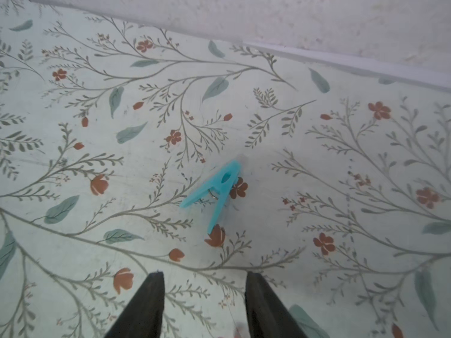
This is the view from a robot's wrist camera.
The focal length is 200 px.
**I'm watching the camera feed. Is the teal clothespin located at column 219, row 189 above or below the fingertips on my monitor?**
above

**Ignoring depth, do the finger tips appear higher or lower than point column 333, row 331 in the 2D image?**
higher

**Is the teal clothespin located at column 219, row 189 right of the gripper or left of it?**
right

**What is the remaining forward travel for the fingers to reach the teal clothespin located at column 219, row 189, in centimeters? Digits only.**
7.1

